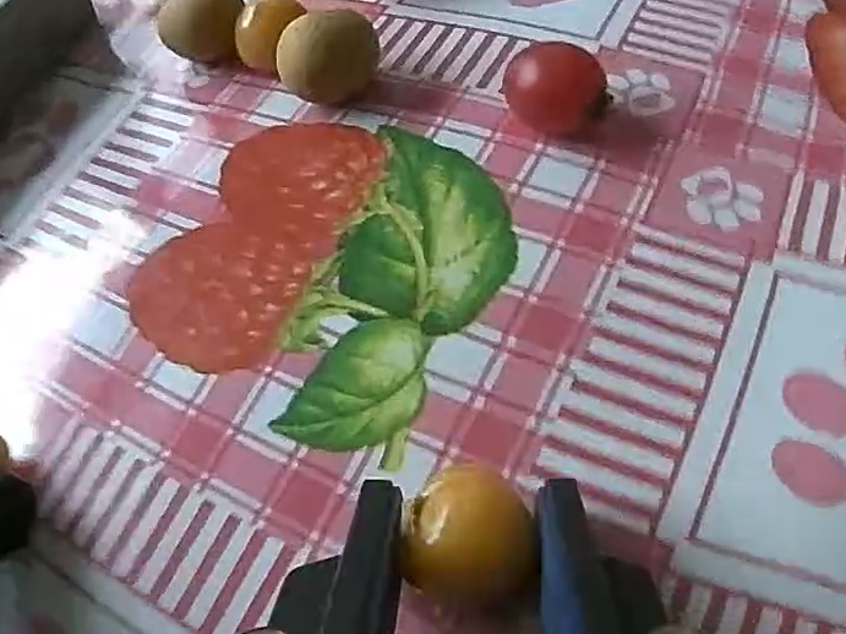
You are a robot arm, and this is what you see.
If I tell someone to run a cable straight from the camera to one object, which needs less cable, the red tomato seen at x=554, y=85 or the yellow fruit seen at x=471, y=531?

the yellow fruit

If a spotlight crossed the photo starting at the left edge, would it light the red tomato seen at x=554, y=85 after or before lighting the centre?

after

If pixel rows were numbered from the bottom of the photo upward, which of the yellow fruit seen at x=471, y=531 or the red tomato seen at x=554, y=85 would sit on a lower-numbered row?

the yellow fruit

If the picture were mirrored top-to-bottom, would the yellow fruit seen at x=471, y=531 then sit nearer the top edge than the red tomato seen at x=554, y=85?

yes

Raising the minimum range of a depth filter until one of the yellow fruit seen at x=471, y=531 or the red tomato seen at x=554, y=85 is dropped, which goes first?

the yellow fruit

